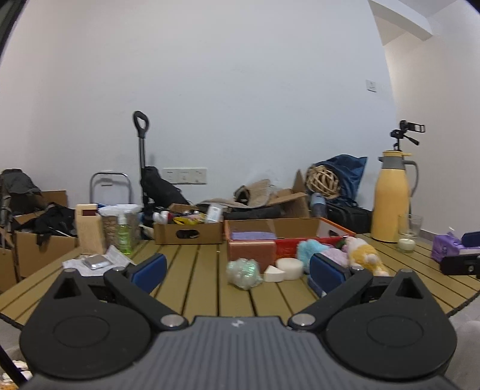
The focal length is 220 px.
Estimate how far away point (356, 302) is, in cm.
7.4
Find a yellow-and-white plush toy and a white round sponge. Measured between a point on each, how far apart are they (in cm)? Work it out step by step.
Yellow-and-white plush toy: pixel (362, 253), depth ≈ 35.2 cm
White round sponge: pixel (290, 265), depth ≈ 44.3 cm
Gap in the image plane ≈ 12.2 cm
Depth gap = 44.3 - 35.2 = 9.1 cm
Total distance = sqrt(gap in the image plane^2 + depth gap^2) = sqrt(12.2^2 + 9.1^2) = 15.2 cm
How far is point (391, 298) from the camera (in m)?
0.062
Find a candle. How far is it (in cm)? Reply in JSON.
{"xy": [405, 244], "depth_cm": 51.7}
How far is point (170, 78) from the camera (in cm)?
116.0
